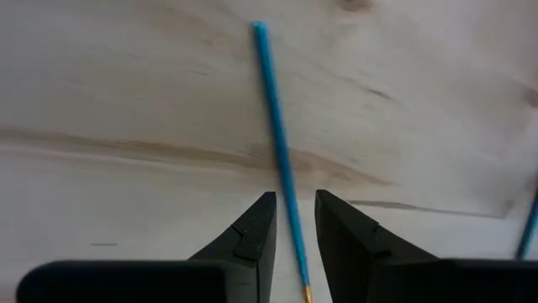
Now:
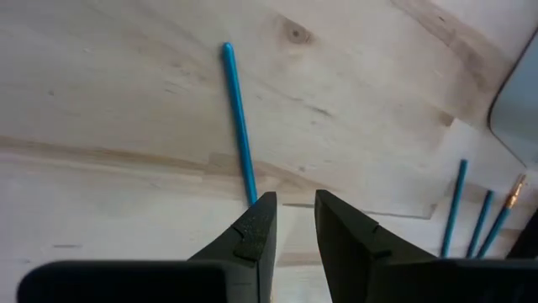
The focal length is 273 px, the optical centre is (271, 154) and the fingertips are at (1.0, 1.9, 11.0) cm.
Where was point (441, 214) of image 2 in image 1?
[519, 212]
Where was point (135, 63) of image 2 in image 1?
[164, 44]
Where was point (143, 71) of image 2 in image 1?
[173, 52]
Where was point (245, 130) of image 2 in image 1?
[279, 118]
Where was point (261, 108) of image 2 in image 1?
[306, 90]
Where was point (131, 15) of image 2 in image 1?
out of view
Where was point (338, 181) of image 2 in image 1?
[393, 173]
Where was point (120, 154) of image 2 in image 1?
[148, 146]
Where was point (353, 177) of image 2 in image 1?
[411, 169]
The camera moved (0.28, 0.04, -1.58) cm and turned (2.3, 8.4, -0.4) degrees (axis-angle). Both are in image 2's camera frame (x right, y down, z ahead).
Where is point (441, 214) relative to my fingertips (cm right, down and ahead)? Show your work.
In image 1: (519, 212)
Lens distortion: small
Without the rotation = (519, 212) rotated by (-2.3, -8.4, 0.4) degrees = (455, 218)
Parallax in x = 455 − 441 = 14 px
Pixels from centre = 455 − 271 = 184 px
Depth = (focal length × move right − pixels from centre × move ahead) ÷ parallax = (273 × 0.28 − 184 × (-1.58)) ÷ 14 = (76.44 − (-290.72)) ÷ 14 = 367.16 ÷ 14 = 26.2 cm
Right of the camera ≈ 16.5 cm
Down from the camera ≈ 5.8 cm
Offset = (right, down, depth) − fingertips = (16.5, 5.8, 26.2) − (1.0, 1.9, 11.0) = (15.5, 3.9, 15.2) cm
Is that point where the fingertips would close? no
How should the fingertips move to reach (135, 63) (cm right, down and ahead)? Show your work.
In image 1: (164, 44)
Lens distortion: small
Without the rotation = (164, 44) rotated by (-2.3, -8.4, 0.4) degrees = (118, 48)
Parallax in x = 118 − 135 = -17 px
Pixels from centre = 118 − 271 = -153 px
Depth = (focal length × move right − pixels from centre × move ahead) ÷ parallax = (273 × 0.28 − (-153) × (-1.58)) ÷ (-17) = (76.44 − 241.74) ÷ (-17) = -165.3 ÷ (-17) = 9.7 cm
Right of the camera = (x − centre x) × depth ÷ focal length = (135 − 271) × 9.7 ÷ 273 = -4.8 cm
Down from the camera = (y − centre y) × depth ÷ focal length = (63 − 154) × 9.7 ÷ 273 = -3.2 cm
Offset = (right, down, depth) − fingertips = (-4.8, -3.2, 9.7) − (1.0, 1.9, 11.0) = (-5.8, -5.1, -1.3) cm
Is that point where the fingertips would close? no
